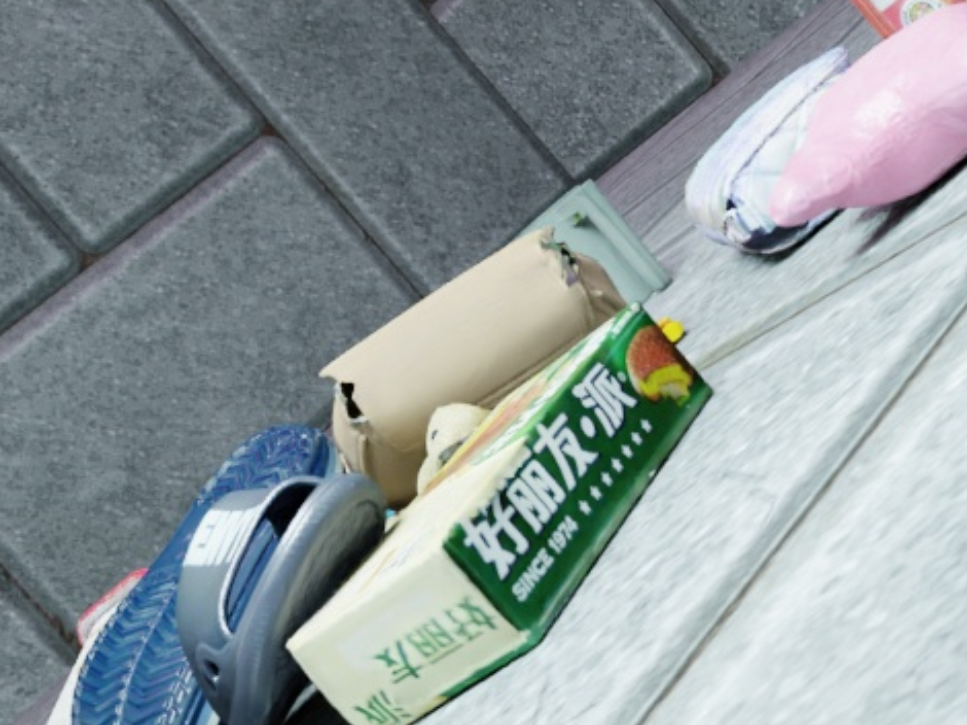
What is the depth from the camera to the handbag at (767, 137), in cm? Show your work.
Edges: (685, 207), (849, 57)
True size parallel to the image plane ~ 14.2 cm
Size in the image = sqrt((849 - 685)**2 + (207 - 57)**2) = 222 px
Focal length ~ 1890 px
Distance = focal length * true size / size in the image = 1890 * 14.2 / 222 = 120.9 cm
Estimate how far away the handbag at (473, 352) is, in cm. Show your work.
Edges: (345, 467), (580, 255)
True size parallel to the image plane ~ 19.7 cm
Size in the image = sqrt((580 - 345)**2 + (467 - 255)**2) = 316 px
Distance = focal length * true size / size in the image = 1890 * 19.7 / 316 = 117.8 cm
